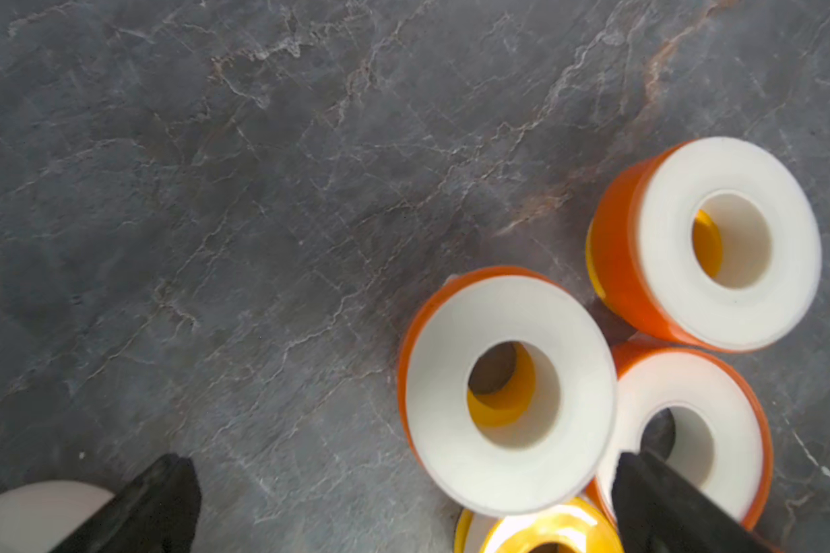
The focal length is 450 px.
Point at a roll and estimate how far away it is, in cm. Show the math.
Position in the image: (509, 448)
Edge pixels: (399, 402), (612, 379)
Size in the image = √((612 - 399)² + (402 - 379)²) = 214 px
Actual size ≈ 6.9 cm
Depth = focal length × actual size / size in the image = 450 × 6.9 / 214 = 14.5 cm
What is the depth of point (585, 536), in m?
0.161
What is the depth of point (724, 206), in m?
0.165
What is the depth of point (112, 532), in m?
0.071
